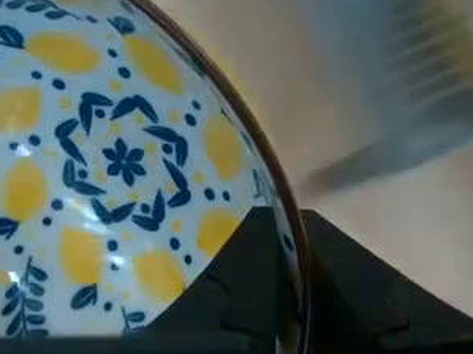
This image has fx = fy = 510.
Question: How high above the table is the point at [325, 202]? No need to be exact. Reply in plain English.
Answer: Its height is 0 cm.

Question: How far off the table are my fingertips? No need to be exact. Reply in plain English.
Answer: The tips are 23 cm up.

